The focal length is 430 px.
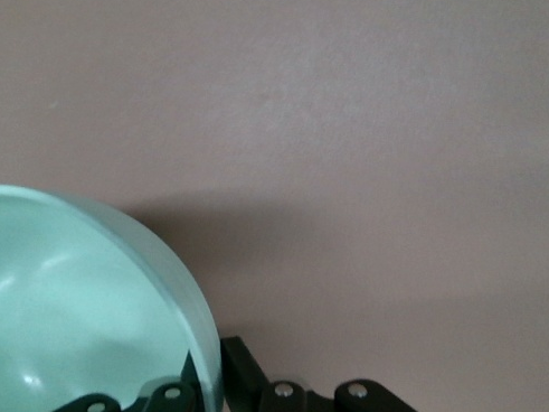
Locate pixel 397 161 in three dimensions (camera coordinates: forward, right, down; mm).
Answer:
(206, 57, -21)

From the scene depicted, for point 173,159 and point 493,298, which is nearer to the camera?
point 173,159

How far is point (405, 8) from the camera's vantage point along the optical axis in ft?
0.653

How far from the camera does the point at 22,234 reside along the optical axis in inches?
6.08

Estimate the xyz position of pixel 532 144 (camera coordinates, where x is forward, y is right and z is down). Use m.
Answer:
(0.211, 0.123, -0.029)

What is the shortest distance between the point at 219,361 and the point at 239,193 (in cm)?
8.2

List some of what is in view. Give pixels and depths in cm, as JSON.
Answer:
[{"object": "bowl", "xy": [26, 311], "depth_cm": 16.6}]

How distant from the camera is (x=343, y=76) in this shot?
0.200 metres

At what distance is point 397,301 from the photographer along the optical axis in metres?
0.212

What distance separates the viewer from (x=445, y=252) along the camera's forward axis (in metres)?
0.213

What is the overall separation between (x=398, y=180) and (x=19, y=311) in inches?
6.81

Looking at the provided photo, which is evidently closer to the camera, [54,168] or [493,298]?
[54,168]

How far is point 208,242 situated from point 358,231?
0.071 meters

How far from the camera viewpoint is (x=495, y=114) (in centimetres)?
20.8

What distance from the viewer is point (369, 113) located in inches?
7.97

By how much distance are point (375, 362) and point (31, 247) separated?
0.162 meters

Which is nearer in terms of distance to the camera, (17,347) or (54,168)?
(17,347)

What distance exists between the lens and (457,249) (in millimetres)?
213
